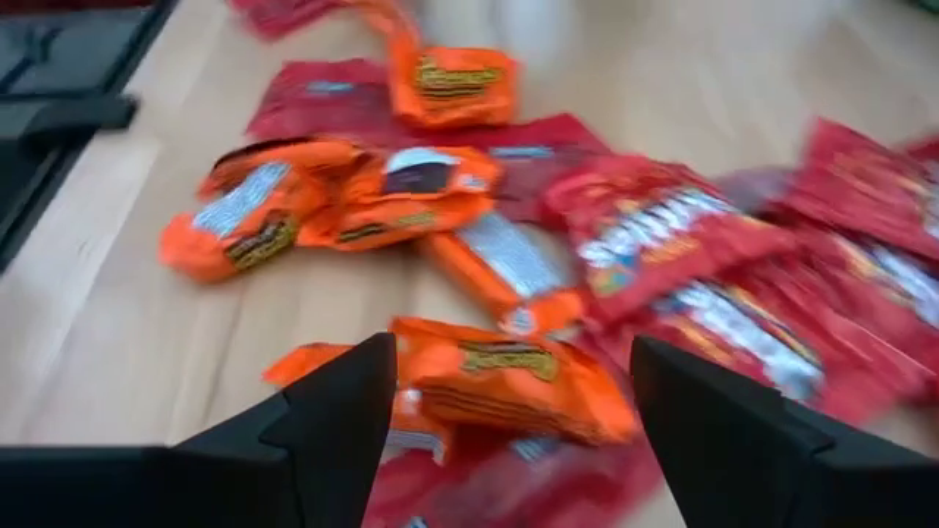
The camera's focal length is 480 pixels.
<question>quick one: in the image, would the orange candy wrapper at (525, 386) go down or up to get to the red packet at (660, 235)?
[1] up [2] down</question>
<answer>1</answer>
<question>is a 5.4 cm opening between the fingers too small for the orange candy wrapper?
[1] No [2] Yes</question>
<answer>1</answer>
